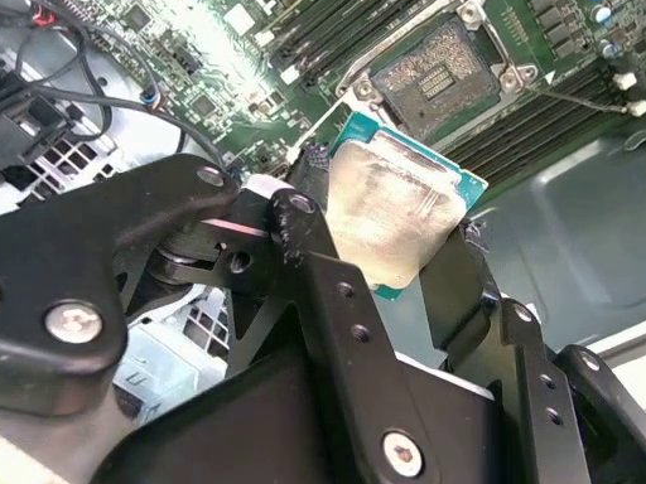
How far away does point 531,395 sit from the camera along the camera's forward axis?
8.6 centimetres

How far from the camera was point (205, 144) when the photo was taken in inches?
12.34

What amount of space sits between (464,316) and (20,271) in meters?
0.098

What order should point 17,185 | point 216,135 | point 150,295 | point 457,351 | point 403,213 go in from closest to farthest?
point 150,295, point 457,351, point 403,213, point 17,185, point 216,135

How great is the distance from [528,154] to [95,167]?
0.279 meters

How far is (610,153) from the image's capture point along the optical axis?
0.296m

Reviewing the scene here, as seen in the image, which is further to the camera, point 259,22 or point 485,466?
point 259,22

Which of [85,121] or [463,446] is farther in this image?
[85,121]

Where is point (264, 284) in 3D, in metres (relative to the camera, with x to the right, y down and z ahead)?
(-0.013, 0.009, 0.111)

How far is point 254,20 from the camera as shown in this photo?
0.917ft

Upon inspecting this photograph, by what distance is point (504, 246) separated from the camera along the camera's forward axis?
0.974ft

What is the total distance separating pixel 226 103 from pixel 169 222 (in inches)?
9.28

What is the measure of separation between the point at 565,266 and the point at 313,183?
182 millimetres

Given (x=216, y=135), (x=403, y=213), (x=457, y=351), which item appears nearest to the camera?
(x=457, y=351)

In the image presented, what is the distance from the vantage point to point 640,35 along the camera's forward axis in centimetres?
26.7

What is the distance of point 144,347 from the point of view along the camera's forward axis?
1.052ft

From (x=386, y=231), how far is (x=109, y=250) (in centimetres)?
8.9

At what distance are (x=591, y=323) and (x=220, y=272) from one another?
18.5 centimetres

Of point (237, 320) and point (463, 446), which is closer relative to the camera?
point (463, 446)

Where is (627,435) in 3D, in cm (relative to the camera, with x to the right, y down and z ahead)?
(5.8, 3.7, 9.2)

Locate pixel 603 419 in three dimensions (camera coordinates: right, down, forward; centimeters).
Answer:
(5.6, 3.6, 9.6)

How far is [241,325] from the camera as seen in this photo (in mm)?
108

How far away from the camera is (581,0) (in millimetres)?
259
